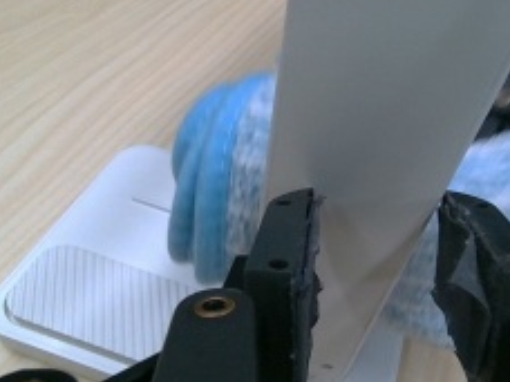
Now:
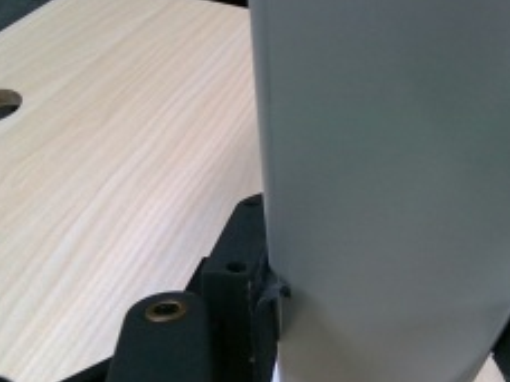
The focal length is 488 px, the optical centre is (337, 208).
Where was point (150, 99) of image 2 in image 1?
[151, 1]
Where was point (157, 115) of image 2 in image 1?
[156, 18]
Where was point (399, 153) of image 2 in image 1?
out of view
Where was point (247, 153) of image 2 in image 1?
[254, 74]
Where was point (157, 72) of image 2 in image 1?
out of view
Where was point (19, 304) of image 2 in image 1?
out of view
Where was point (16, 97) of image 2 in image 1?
out of view
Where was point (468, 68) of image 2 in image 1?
out of view
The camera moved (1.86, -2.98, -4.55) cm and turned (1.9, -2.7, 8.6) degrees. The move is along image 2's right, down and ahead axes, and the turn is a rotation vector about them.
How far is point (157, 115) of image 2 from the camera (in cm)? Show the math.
In image 1: (156, 18)
Lens distortion: small
With the camera's turn undone = (156, 18) rotated by (-1.9, 2.7, -8.6) degrees = (159, 66)
Disparity in y = 66 − 115 = -49 px
Pixels from centre = 66 − 208 = -142 px
Depth = (focal length × move down − pixels from centre × move ahead) / disparity = (488 × (-2.98) − (-142) × (-4.55)) / (-49) = (-1454.24 − 646.1) / (-49) = -2100.34 / (-49) = 42.9 cm
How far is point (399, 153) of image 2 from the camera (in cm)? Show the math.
In image 1: out of view, so can't triangulate
Estimated depth ≈ 6.2 cm
